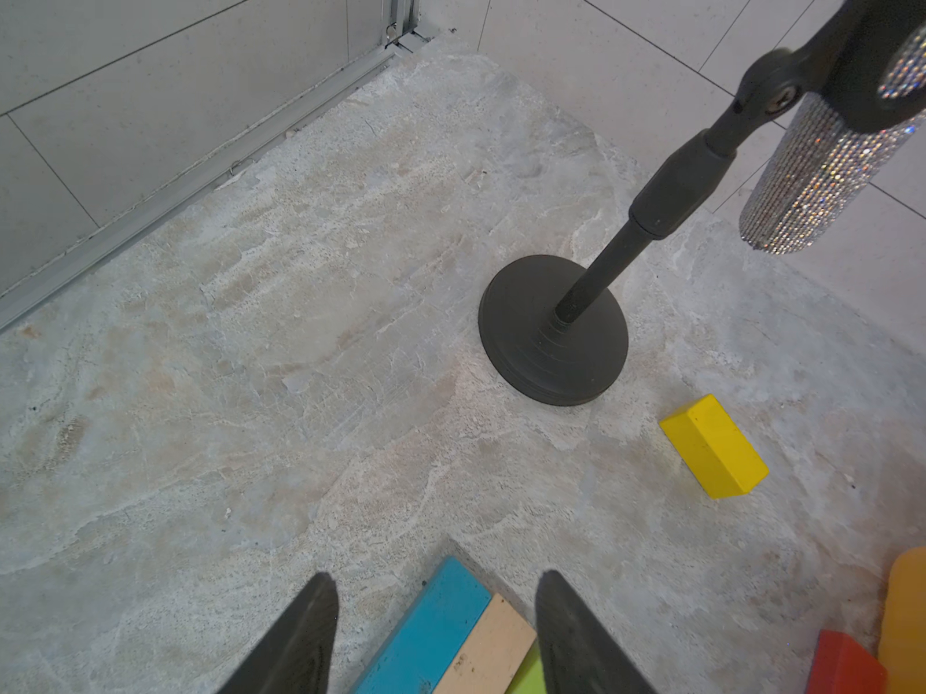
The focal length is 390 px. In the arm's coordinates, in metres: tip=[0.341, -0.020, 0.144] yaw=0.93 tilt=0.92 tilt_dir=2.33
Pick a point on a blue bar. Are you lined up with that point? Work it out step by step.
Blue bar: pixel (427, 625)
Where the gripper would land if it went straight down: (388, 568)
Offset right in the picture ≈ 0.020 m
Offset up in the picture ≈ -0.024 m
Picture right, in the arm's axes = (cos(yaw), sin(yaw)) = (cos(0.93), sin(0.93)) = (0.598, 0.802)
Picture up, in the arm's axes = (-sin(yaw), cos(yaw)) = (-0.802, 0.598)
Move = offset right × picture right + offset up × picture up = 0.020 × (0.598, 0.802) + (-0.024) × (-0.802, 0.598) = (0.031, 0.002) m
Goal = tip + move = (0.341, -0.020) + (0.031, 0.002) = (0.372, -0.018) m
Length of the move = √(0.031² + 0.002²) = 0.031 m
Lined up (within 0.02 m)? 0.031 ≥ 0.02, so no
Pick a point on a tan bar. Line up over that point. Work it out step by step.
Tan bar: pixel (491, 651)
Where the gripper would land if it went straight down: (388, 568)
Offset right in the picture ≈ 0.053 m
Offset up in the picture ≈ -0.036 m
Picture right, in the arm's axes = (cos(yaw), sin(yaw)) = (cos(0.93), sin(0.93)) = (0.598, 0.802)
Picture up, in the arm's axes = (-sin(yaw), cos(yaw)) = (-0.802, 0.598)
Move = offset right × picture right + offset up × picture up = 0.053 × (0.598, 0.802) + (-0.036) × (-0.802, 0.598) = (0.061, 0.021) m
Goal = tip + move = (0.341, -0.020) + (0.061, 0.021) = (0.402, 0.001) m
Length of the move = √(0.061² + 0.021²) = 0.065 m
Lined up already (within 0.02 m)? 0.065 ≥ 0.02, so no
